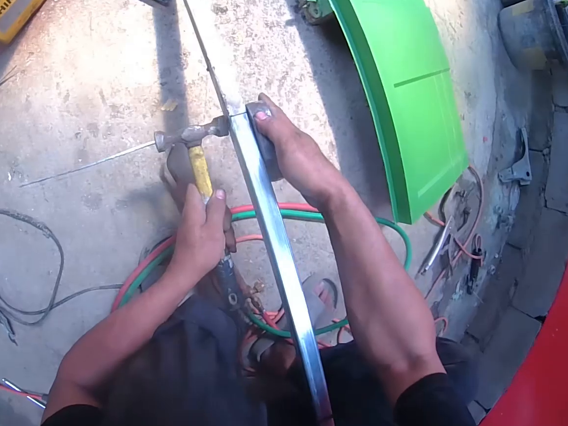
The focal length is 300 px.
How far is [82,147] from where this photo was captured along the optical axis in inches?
17.33

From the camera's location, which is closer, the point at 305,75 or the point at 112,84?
the point at 112,84

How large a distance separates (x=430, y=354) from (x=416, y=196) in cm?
36.8

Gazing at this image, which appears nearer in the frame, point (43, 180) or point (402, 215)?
point (43, 180)

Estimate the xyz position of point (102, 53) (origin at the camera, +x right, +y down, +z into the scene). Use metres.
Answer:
(-0.313, -0.293, 0.412)

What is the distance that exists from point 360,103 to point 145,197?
497 millimetres

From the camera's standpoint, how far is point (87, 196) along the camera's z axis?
0.47 meters

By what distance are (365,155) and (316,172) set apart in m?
0.39

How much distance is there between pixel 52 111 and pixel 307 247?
594 mm

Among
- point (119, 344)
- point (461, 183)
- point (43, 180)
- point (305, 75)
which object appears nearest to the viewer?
point (119, 344)

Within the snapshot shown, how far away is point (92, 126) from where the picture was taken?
44.0 cm

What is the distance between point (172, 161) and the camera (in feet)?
1.55

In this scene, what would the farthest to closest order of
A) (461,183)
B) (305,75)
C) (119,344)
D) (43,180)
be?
(461,183) → (305,75) → (43,180) → (119,344)

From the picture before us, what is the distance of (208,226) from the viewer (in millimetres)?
360

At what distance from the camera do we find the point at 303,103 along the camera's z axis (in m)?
0.58

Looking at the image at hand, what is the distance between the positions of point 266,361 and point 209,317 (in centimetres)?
38.3

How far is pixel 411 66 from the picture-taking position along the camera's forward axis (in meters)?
0.56

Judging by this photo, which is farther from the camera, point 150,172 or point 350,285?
point 150,172

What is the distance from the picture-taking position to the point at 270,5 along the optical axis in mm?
502

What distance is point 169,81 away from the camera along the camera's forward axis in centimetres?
47.2

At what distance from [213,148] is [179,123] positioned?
79 millimetres

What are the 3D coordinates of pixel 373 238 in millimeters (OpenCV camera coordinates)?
(98, 28, 316)

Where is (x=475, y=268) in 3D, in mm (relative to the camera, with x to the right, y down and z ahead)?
(726, 208, 937)
